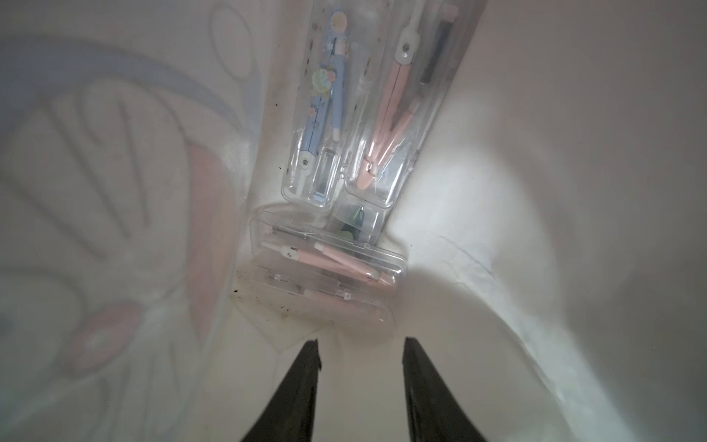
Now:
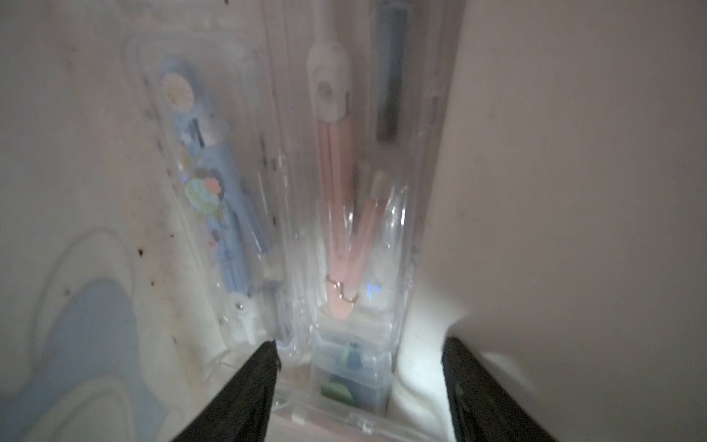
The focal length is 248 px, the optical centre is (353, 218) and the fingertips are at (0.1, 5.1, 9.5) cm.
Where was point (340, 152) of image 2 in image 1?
[401, 81]
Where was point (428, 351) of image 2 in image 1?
[408, 215]
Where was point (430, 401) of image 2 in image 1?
[401, 245]
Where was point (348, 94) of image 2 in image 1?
[415, 53]
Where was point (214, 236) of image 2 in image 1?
[314, 108]
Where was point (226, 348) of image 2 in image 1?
[274, 199]
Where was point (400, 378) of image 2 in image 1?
[385, 232]
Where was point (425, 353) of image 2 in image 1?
[407, 216]
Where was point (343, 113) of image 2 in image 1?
[409, 61]
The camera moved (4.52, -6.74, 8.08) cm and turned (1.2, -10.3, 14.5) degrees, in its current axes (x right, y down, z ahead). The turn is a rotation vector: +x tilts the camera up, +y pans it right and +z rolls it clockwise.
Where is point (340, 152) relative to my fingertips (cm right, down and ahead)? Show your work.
Match in image 1: (401, 81)
Lens distortion: small, but non-square pixels can throw off triangulation
Estimated depth ≈ 8.4 cm
Right of the camera = (x − centre x) × depth ÷ focal length = (340 − 353) × 8.4 ÷ 248 = -0.4 cm
Down from the camera = (y − centre y) × depth ÷ focal length = (152 − 218) × 8.4 ÷ 248 = -2.2 cm
From the fingertips = (right, down, depth) − fingertips = (-0.4, -2.2, 8.4) − (0.1, 5.1, 9.5) = (-0.5, -7.3, -1.1) cm
Is that point where the fingertips would close? no
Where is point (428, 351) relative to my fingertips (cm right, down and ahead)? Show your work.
Match in image 1: (408, 215)
Lens distortion: small
With the camera's turn undone = (408, 215) rotated by (-1.2, 10.3, -14.5) degrees = (455, 200)
Shift in y = 200 − 351 = -151 px
Pixels from centre = 200 − 218 = -18 px
Depth = (focal length × move down − pixels from centre × move ahead) ÷ shift = (248 × (-6.74) − (-18) × 8.08) ÷ (-151) = (-1671.52 − (-145.44)) ÷ (-151) = -1526.08 ÷ (-151) = 10.1 cm
Right of the camera ≈ 3.1 cm
Down from the camera ≈ 5.1 cm
From the fingertips = (right, down, depth) − fingertips = (3.1, 5.1, 10.1) − (0.1, 5.1, 9.5) = (3.0, 0.0, 0.6) cm
Is that point where the fingertips would close? maybe
